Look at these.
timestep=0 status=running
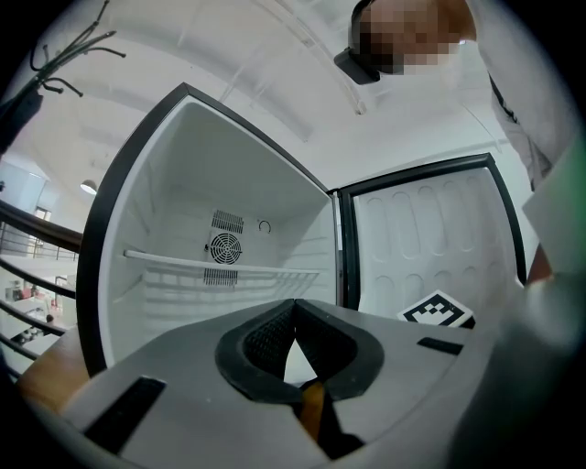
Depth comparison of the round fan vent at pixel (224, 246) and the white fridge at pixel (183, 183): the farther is the round fan vent.
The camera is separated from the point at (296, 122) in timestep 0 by 2.628 metres.
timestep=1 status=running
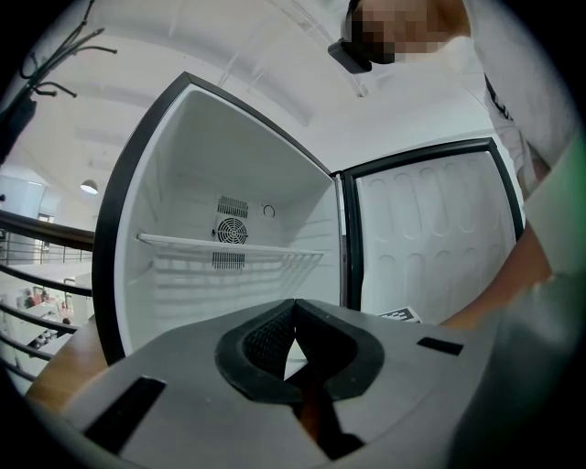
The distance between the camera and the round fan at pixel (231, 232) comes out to 0.344 metres.
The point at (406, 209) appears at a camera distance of 0.240 metres.
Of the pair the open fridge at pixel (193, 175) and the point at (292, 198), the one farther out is the point at (292, 198).
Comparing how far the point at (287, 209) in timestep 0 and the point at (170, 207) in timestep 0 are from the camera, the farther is the point at (287, 209) in timestep 0.
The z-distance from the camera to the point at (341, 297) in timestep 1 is 0.310 metres.
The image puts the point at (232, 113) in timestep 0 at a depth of 0.168 metres.
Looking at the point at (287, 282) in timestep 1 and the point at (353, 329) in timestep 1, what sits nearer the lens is the point at (353, 329) in timestep 1.
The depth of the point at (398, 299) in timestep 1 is 0.230 metres.
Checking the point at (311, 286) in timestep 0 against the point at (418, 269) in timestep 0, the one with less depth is the point at (418, 269) in timestep 0.
